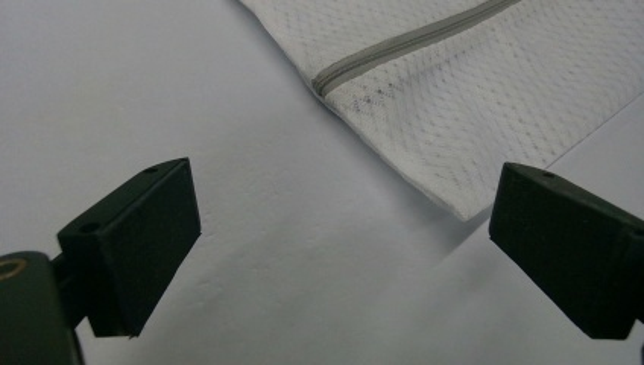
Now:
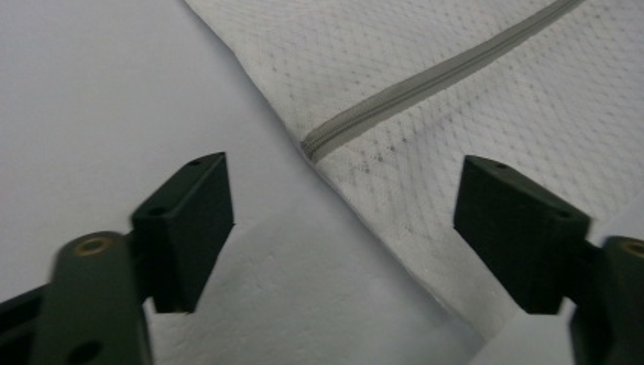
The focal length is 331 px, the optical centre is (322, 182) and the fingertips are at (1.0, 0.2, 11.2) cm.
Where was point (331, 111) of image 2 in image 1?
[338, 56]
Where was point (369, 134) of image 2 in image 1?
[371, 73]
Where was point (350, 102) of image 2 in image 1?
[354, 49]
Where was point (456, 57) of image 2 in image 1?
[445, 19]
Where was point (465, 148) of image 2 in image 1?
[452, 90]
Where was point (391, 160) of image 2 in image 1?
[388, 93]
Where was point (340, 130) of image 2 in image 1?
[346, 69]
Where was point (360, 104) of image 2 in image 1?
[363, 51]
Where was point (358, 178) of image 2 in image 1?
[361, 106]
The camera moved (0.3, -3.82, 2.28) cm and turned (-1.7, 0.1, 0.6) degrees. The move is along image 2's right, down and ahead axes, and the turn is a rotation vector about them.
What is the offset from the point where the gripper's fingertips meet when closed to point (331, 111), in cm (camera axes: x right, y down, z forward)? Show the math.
In image 1: (338, 56)
Lens distortion: small
Without the rotation = (338, 56) rotated by (1.7, -0.1, -0.6) degrees = (336, 44)
Shift in y = 44 - 111 = -67 px
Pixels from centre = 44 - 182 = -138 px
Depth = (focal length * move down - pixels from centre * move ahead) / shift = (331 * (-3.82) - (-138) * 2.28) / (-67) = (-1264.42 - (-314.64)) / (-67) = -949.78 / (-67) = 14.2 cm
Right of the camera = (x - centre x) * depth / focal length = (331 - 322) * 14.2 / 331 = 0.4 cm
Down from the camera = (y - centre y) * depth / focal length = (111 - 182) * 14.2 / 331 = -3.0 cm
From the fingertips = (right, down, depth) - fingertips = (0.4, -3.0, 14.2) - (1.0, 0.2, 11.2) = (-0.6, -3.2, 3.0) cm
Is that point where the fingertips would close? no
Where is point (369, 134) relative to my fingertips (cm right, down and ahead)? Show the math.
In image 1: (371, 73)
Lens distortion: small
Without the rotation = (371, 73) rotated by (1.7, -0.1, -0.6) degrees = (370, 62)
Shift in y = 62 - 134 = -72 px
Pixels from centre = 62 - 182 = -120 px
Depth = (focal length * move down - pixels from centre * move ahead) / shift = (331 * (-3.82) - (-120) * 2.28) / (-72) = (-1264.42 - (-273.6)) / (-72) = -990.82 / (-72) = 13.8 cm
Right of the camera = (x - centre x) * depth / focal length = (369 - 322) * 13.8 / 331 = 2.0 cm
Down from the camera = (y - centre y) * depth / focal length = (134 - 182) * 13.8 / 331 = -2.0 cm
From the fingertips = (right, down, depth) - fingertips = (2.0, -2.0, 13.8) - (1.0, 0.2, 11.2) = (1.0, -2.2, 2.6) cm
Is that point where the fingertips would close? no
